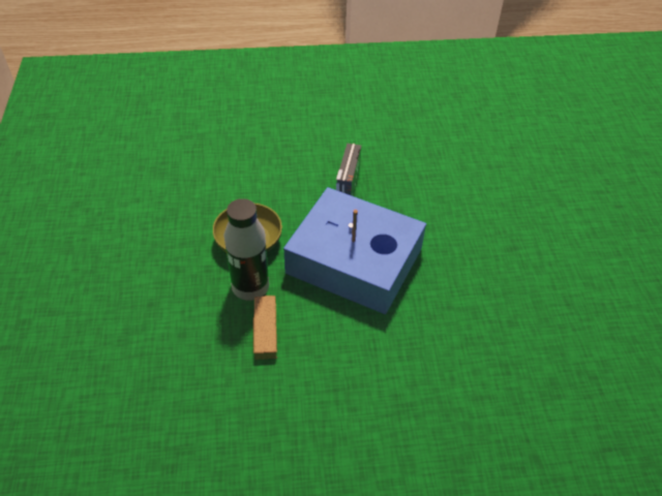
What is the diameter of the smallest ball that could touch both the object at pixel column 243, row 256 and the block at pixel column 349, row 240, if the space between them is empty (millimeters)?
~22 mm
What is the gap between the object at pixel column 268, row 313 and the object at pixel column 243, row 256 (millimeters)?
~6 mm
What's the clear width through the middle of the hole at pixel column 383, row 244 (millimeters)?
~32 mm
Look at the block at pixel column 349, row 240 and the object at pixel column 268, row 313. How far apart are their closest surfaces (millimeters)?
~43 mm
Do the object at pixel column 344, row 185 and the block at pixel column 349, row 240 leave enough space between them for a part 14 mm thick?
yes
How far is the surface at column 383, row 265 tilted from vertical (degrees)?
~90 degrees
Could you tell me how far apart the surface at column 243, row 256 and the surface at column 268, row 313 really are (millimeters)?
~74 mm
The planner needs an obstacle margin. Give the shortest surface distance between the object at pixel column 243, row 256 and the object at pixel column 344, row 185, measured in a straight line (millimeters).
~148 mm
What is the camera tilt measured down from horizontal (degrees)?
~50 degrees
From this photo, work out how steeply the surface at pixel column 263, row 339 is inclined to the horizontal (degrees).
~0 degrees
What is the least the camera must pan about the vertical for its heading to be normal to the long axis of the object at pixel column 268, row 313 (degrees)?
~86 degrees
